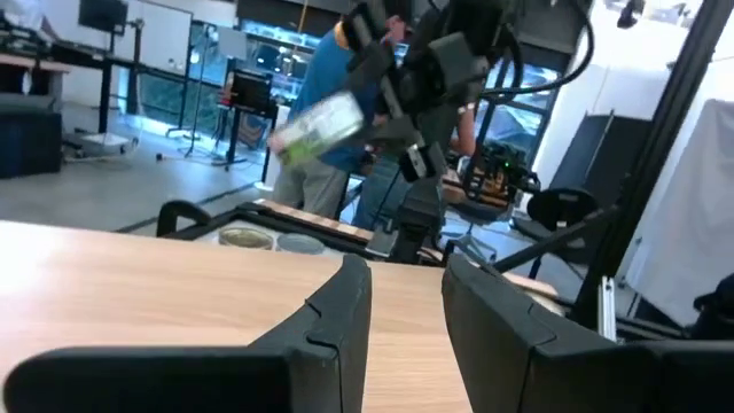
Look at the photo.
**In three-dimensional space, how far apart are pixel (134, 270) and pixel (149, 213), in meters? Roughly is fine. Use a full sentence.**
Going straight from pixel (134, 270) to pixel (149, 213) covers 3.0 m.

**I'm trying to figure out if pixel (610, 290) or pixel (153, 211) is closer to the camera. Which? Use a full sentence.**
The nearer to the camera, of pixel (610, 290) and pixel (153, 211), is pixel (610, 290).

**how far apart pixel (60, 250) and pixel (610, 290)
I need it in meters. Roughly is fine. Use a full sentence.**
Pixel (610, 290) lies at a distance from pixel (60, 250) of about 0.8 m.

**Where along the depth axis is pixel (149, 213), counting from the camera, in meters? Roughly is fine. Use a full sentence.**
Seen from the camera, pixel (149, 213) lies at a depth of 2.8 m.

